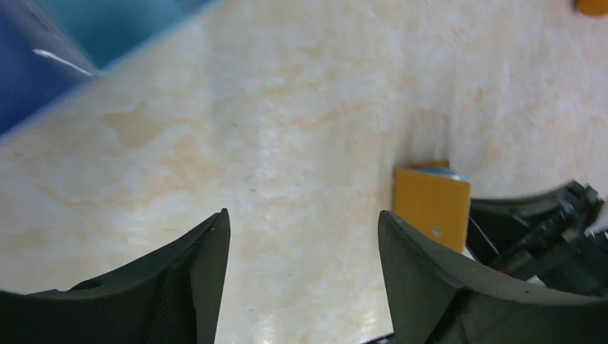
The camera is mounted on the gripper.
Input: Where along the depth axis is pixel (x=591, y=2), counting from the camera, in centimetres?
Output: Roughly 41.9 centimetres.
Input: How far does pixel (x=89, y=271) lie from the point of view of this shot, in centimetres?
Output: The camera is 24.3 centimetres from pixel (x=89, y=271).
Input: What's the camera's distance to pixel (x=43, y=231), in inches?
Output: The camera is 8.9 inches from pixel (x=43, y=231).
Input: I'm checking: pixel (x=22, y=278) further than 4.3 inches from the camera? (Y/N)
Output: Y.
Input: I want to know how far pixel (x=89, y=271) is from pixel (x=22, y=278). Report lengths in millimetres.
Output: The distance is about 38 millimetres.
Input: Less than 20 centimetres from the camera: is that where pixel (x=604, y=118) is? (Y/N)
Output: N.
